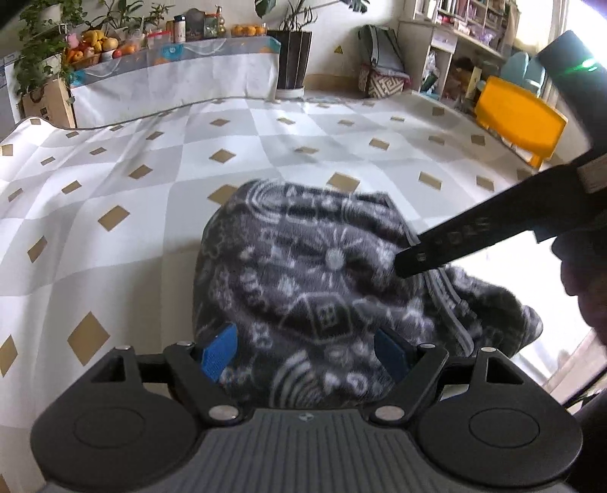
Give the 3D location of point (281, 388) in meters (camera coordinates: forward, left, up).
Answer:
(0.164, 0.015, -0.075)

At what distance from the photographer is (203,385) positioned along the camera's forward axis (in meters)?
0.072

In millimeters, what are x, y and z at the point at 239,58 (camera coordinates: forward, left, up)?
(1219, 361, 1128)

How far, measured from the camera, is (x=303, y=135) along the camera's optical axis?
2.034 ft

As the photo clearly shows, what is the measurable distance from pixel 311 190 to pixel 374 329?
0.154 m

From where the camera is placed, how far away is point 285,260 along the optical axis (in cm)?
22.0

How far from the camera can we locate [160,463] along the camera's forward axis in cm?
4.0

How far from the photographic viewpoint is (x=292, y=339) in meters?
0.188

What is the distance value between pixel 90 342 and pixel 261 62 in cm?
161.1

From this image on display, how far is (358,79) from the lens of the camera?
1.778 m

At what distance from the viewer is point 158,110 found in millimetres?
1253

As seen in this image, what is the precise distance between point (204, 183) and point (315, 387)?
343 millimetres

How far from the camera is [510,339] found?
202mm

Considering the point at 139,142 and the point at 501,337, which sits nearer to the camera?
the point at 501,337

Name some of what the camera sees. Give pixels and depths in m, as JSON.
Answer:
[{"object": "dark grey patterned fleece garment", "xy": [304, 273], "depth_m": 0.218}]

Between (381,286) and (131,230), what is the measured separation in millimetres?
306

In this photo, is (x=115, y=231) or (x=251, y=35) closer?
(x=115, y=231)

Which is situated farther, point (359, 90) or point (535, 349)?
point (359, 90)
